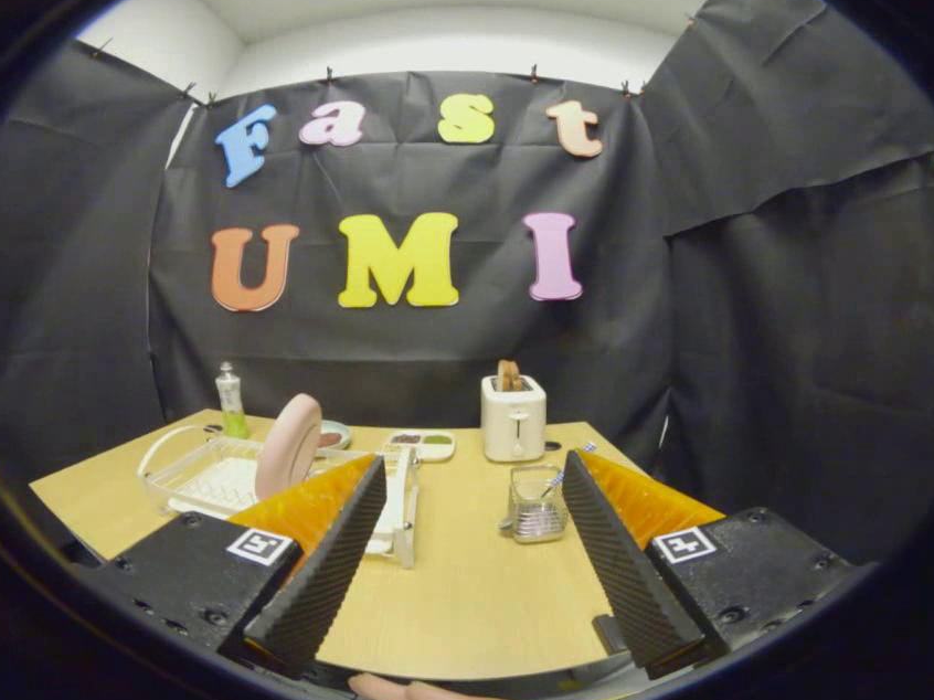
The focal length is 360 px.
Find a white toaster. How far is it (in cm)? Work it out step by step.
Pixel: (513, 417)
Opposite edges: (480, 418), (544, 418)
Span in pixels = 544 - 480 = 64 px
Physical span ≈ 12.5 cm
Distance = focal length × physical span / span in pixels = 360 × 12.5 / 64 = 70.3 cm
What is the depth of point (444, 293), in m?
0.992
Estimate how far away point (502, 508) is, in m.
0.482
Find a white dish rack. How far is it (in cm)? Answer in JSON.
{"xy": [202, 477], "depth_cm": 42.4}
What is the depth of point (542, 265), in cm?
102.0
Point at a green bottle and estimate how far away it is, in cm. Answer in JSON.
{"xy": [232, 402], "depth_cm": 66.7}
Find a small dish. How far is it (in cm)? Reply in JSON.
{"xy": [333, 433], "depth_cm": 76.9}
